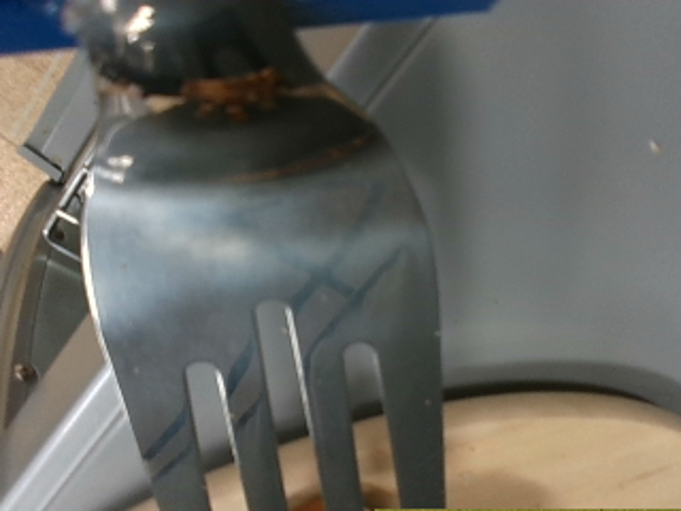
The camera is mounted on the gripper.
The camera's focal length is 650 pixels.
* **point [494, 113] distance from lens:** 0.123 metres.
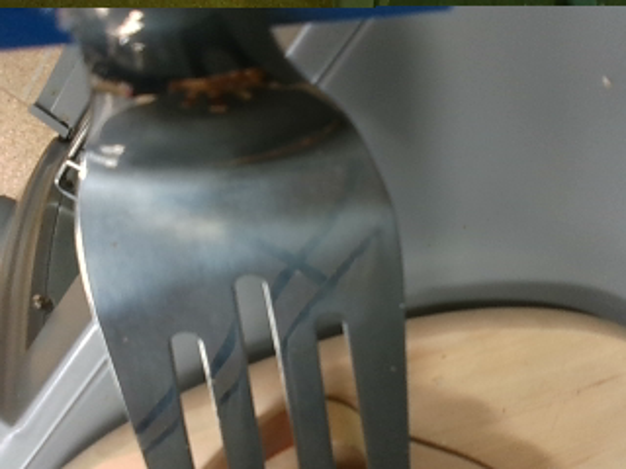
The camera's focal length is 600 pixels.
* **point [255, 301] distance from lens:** 0.148 metres.
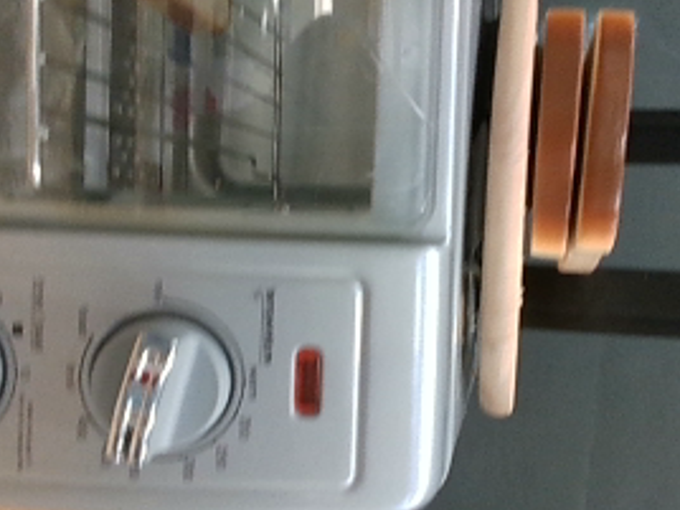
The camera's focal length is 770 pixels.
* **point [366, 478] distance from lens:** 0.213 metres.
